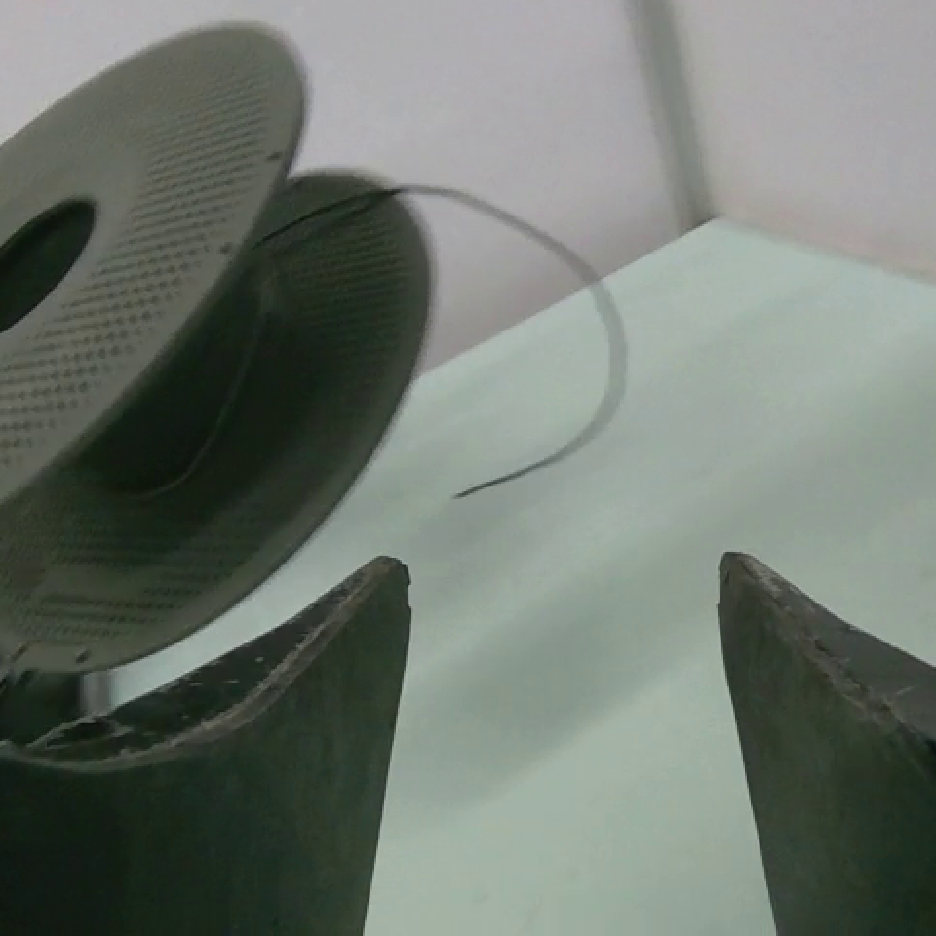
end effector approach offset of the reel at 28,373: 0.066 meters
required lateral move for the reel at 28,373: left
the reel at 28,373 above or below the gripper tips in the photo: above
